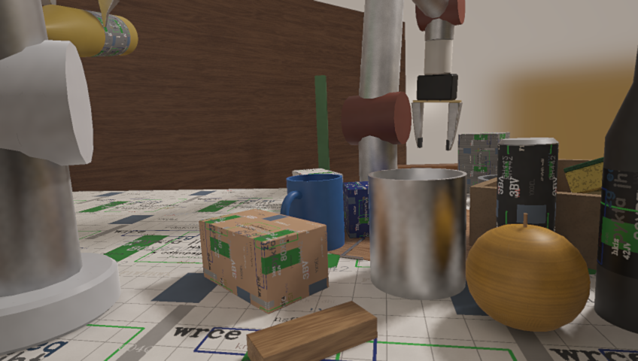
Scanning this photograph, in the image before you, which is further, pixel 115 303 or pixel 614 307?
pixel 115 303

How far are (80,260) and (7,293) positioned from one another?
60mm

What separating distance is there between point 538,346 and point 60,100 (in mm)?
386

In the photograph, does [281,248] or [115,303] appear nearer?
[281,248]

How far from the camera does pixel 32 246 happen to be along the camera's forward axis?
0.293 metres

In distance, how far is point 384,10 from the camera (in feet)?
1.978

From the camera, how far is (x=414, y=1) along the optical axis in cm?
77.2

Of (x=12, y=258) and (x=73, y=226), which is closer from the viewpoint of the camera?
(x=12, y=258)

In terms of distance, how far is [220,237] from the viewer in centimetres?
35.9

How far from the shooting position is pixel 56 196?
309 mm

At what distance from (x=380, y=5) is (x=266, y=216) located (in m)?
0.418

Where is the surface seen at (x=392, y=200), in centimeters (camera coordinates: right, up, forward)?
(6.4, -1.7, 32.2)

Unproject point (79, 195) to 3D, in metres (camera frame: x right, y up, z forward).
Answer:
(-0.665, -0.041, 1.021)

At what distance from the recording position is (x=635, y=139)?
0.250 meters

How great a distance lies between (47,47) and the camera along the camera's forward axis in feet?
0.939

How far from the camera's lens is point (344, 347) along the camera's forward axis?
25.6cm

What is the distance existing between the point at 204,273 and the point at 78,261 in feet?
0.383

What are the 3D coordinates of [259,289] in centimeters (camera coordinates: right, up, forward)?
(-5.1, -9.4, 31.7)

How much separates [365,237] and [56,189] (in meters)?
0.358

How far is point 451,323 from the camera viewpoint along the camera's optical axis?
0.285 m

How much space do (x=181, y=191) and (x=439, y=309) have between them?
2.790ft
